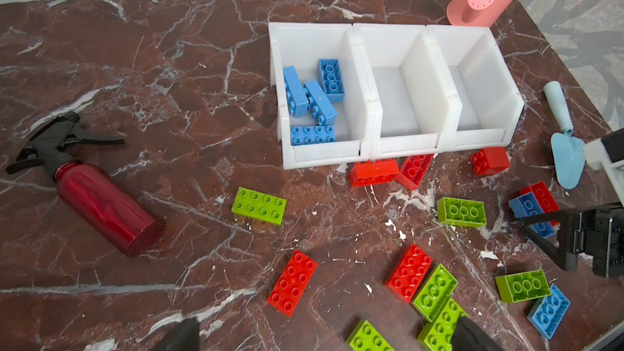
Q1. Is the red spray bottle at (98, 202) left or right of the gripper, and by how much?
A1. left by 0.237 meters

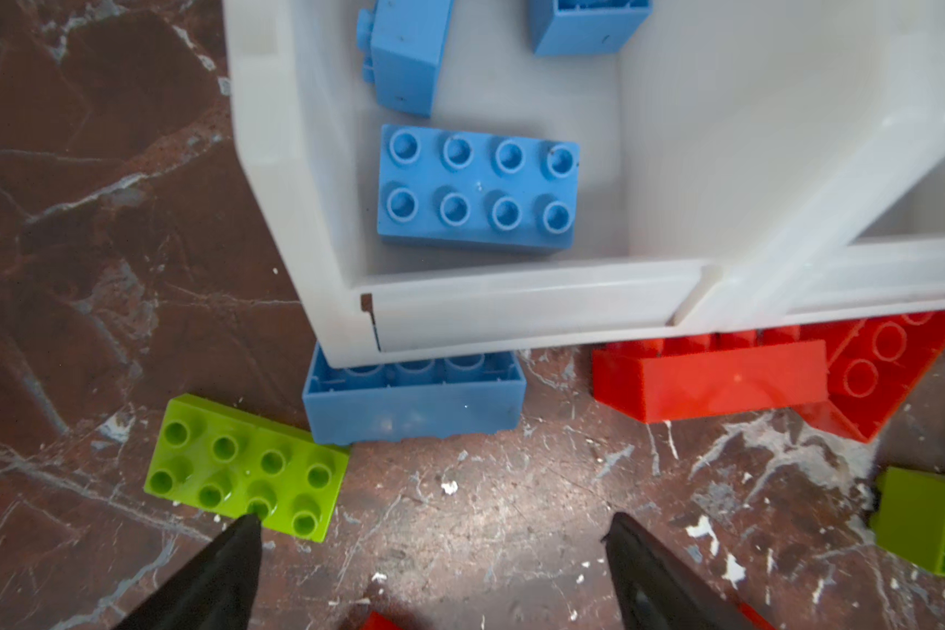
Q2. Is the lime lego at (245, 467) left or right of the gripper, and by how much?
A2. left by 0.064 meters

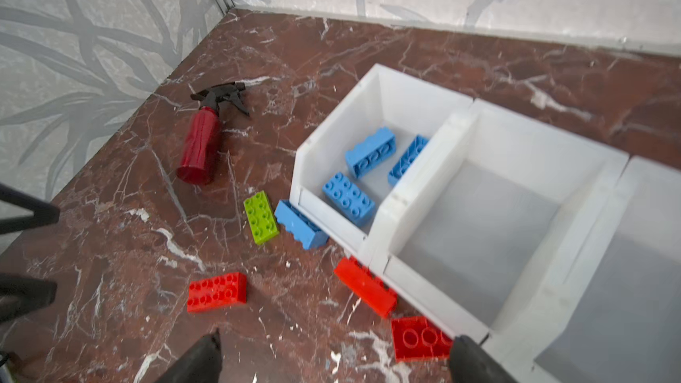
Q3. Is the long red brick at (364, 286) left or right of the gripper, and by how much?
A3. right by 0.034 meters

